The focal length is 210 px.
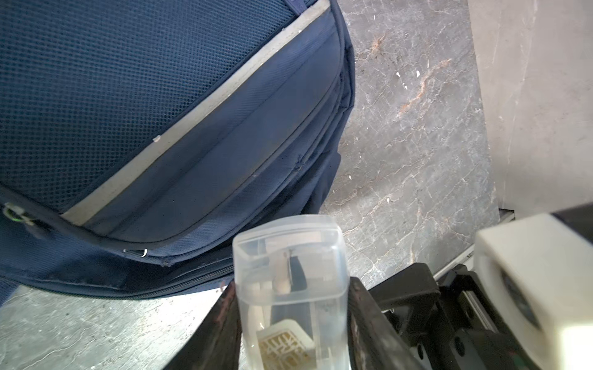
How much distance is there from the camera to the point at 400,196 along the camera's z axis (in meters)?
0.327

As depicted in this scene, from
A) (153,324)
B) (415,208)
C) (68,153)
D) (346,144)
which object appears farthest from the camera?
(415,208)

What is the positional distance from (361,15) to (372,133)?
0.160 metres

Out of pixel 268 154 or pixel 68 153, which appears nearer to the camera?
pixel 68 153

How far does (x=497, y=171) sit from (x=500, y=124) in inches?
3.82

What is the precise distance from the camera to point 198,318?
0.212 meters

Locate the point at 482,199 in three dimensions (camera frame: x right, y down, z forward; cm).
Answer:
(38.1, 4.2, 42.0)

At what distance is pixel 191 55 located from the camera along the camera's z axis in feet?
0.429

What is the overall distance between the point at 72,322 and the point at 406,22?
1.751 ft

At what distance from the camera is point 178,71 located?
0.129 m

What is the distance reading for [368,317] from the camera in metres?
0.073

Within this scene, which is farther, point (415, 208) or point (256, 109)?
point (415, 208)

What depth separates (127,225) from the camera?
0.403 feet

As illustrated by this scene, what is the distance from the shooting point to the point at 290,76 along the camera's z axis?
0.165 metres

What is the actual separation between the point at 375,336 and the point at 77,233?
15.0cm

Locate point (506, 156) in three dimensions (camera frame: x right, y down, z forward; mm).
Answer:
(452, -41, 442)

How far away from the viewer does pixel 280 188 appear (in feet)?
0.582

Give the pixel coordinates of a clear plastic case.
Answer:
[289, 272]
